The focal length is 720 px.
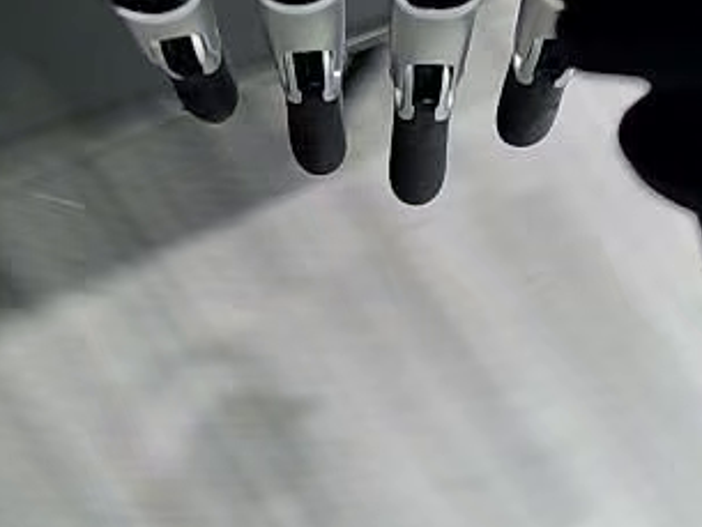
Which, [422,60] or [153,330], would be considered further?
[153,330]

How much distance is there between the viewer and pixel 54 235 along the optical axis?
65.1 centimetres

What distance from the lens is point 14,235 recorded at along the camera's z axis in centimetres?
64.3

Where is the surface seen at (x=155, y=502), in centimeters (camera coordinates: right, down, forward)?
(-16.1, 19.9, 59.4)

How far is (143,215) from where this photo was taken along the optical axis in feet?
2.23

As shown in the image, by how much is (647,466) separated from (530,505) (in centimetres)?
14.3

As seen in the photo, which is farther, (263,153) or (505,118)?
(263,153)

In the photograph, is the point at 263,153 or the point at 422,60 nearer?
the point at 422,60

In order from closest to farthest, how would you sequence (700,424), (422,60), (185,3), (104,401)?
(185,3) < (422,60) < (104,401) < (700,424)

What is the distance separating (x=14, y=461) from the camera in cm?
58.2

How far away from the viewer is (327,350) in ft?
2.21

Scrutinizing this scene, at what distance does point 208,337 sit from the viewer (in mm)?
653

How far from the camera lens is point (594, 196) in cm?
81.9

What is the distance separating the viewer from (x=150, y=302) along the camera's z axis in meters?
0.65

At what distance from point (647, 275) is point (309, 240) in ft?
1.27

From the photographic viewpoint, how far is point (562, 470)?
0.69 meters

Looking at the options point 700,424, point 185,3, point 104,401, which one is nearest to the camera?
point 185,3

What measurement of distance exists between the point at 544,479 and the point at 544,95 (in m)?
0.58

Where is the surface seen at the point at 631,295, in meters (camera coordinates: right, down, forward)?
(0.313, 0.036, 0.782)

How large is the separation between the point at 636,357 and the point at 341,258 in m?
0.34

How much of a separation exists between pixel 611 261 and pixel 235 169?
1.376 ft

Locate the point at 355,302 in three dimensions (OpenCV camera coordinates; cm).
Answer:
(0.5, 3.9, 70.0)

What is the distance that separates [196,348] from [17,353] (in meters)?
0.14
